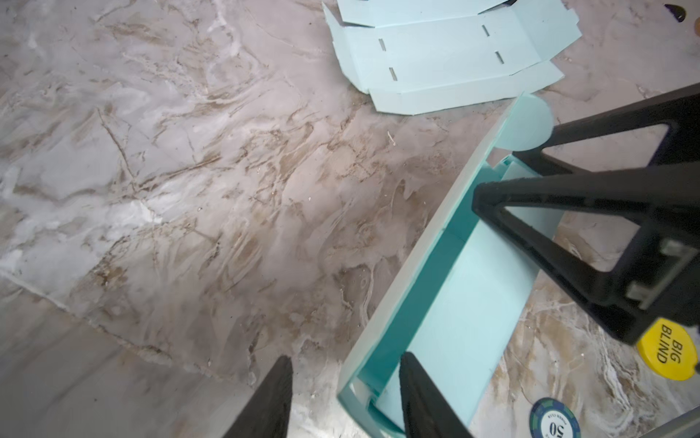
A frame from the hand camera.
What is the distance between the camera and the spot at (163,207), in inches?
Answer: 9.1 in.
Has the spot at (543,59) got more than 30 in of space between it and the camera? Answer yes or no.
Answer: No.
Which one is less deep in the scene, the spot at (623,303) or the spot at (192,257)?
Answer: The spot at (623,303).
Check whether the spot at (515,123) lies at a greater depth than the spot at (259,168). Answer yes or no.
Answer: No.
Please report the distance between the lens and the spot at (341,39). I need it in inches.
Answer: 11.1 in.
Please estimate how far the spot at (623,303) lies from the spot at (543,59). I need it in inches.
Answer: 13.5 in.
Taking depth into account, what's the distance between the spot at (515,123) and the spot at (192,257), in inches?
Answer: 10.0 in.
